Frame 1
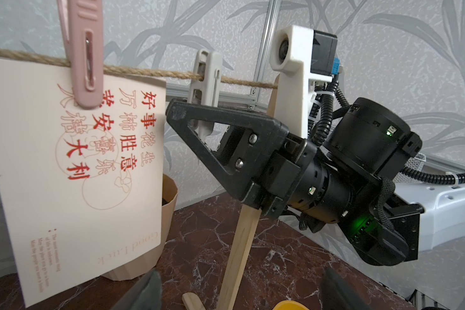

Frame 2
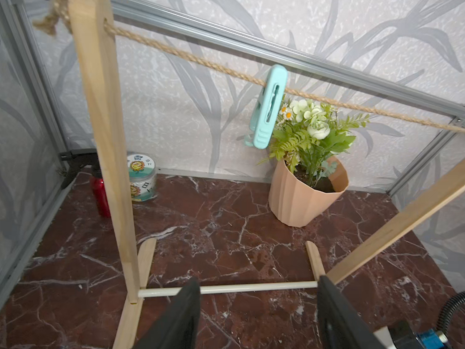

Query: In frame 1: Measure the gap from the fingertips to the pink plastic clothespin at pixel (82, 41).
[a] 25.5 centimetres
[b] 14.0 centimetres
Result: b
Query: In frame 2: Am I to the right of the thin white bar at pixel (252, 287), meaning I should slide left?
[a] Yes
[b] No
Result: a
